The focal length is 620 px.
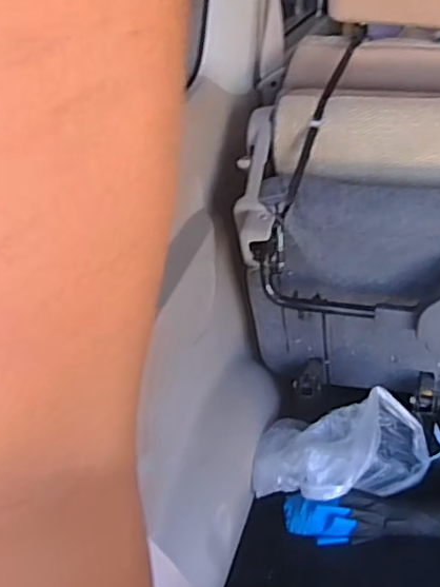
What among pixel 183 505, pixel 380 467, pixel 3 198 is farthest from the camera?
pixel 380 467

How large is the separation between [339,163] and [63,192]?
3.211 ft

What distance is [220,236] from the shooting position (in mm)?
1211

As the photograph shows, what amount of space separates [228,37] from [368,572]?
3.282 ft

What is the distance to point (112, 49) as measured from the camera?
0.540ft

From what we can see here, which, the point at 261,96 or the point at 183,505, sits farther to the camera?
the point at 261,96

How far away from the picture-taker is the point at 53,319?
0.163m

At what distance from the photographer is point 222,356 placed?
1.223 m

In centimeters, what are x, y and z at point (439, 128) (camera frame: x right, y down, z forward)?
(36.4, -27.2, 101.2)

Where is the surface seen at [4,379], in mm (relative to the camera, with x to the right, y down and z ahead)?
(-52, 22, 160)

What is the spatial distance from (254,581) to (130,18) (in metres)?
1.071

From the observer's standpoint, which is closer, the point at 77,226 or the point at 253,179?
the point at 77,226

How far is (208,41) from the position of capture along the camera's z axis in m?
1.168

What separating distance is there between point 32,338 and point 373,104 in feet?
3.229

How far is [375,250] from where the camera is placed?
3.396 ft

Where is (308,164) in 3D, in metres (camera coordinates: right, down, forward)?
(0.157, -0.221, 1.085)

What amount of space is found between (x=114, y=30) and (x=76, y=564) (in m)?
0.136

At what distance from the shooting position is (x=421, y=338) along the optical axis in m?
1.000

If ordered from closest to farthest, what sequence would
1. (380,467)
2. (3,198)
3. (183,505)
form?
(3,198)
(183,505)
(380,467)

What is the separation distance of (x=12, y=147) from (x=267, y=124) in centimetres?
99.0

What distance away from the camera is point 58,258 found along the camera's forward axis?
161mm

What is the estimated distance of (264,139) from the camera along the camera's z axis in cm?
109.8

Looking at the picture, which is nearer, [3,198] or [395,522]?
[3,198]
